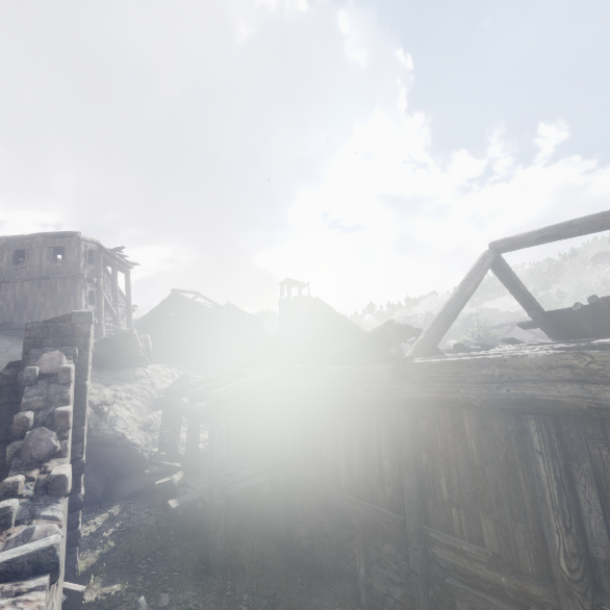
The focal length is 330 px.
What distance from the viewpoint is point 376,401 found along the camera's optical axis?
724 centimetres

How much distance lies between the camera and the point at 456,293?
28.2ft

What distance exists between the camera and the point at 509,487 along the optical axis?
500 cm

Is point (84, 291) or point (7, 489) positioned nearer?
point (7, 489)

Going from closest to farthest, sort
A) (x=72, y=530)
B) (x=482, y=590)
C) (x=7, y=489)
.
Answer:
(x=7, y=489)
(x=482, y=590)
(x=72, y=530)

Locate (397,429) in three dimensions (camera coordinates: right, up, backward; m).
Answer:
(1.88, -2.52, -6.80)

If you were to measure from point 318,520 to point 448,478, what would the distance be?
4283mm

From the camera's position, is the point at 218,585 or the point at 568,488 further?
the point at 218,585

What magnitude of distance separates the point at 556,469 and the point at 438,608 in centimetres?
344

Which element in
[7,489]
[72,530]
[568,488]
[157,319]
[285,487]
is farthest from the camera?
[157,319]

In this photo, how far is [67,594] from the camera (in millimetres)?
6846

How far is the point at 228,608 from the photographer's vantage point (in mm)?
7325

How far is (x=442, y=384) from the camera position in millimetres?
5980

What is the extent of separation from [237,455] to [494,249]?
11.1 meters

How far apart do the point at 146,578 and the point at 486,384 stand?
30.6 feet

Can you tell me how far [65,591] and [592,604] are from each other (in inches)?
351

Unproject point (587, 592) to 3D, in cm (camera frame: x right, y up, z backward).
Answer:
(350, -355, -417)

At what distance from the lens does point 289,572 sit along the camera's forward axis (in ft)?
28.0

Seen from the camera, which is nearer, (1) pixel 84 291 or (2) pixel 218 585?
(2) pixel 218 585

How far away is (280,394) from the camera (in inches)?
414

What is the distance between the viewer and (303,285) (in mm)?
42765

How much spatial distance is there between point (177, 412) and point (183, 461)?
1777 mm

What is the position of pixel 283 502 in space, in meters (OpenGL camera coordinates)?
(-0.61, -5.76, -9.95)
